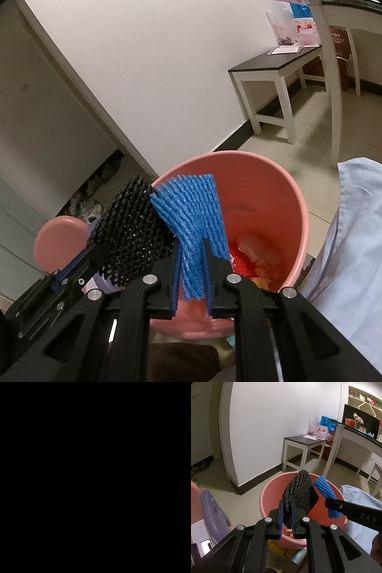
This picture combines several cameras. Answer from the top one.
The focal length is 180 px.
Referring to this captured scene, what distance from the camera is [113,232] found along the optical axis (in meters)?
0.140

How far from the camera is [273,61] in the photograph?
0.669 metres

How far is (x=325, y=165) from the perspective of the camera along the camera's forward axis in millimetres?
692

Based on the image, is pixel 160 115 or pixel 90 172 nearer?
pixel 160 115

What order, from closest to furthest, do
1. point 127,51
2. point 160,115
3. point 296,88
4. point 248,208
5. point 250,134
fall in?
1. point 248,208
2. point 127,51
3. point 160,115
4. point 250,134
5. point 296,88

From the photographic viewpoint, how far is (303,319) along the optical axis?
46 mm

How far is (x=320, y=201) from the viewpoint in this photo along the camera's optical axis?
608 millimetres

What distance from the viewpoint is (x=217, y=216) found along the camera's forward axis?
5.10 inches

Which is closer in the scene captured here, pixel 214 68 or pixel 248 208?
pixel 248 208

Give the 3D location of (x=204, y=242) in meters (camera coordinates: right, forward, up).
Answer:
(0.009, 0.110, -0.032)

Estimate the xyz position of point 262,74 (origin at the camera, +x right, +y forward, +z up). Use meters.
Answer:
(0.327, 0.665, 0.544)

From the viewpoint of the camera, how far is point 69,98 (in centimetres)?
127.7

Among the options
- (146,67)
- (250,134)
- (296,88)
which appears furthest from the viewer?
(296,88)

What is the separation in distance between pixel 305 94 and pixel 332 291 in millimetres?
1587

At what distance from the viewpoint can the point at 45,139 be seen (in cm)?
129.6

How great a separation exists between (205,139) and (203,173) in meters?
0.687

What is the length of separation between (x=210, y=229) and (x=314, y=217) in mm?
666

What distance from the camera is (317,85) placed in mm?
1126

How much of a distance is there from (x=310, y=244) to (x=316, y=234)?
4.6 cm

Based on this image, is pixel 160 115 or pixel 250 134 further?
pixel 250 134

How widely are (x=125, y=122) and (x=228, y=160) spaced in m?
0.569

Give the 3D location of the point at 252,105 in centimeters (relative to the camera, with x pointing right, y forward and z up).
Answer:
(35.5, 93.2, 50.4)

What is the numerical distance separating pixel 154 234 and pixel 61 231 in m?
0.491
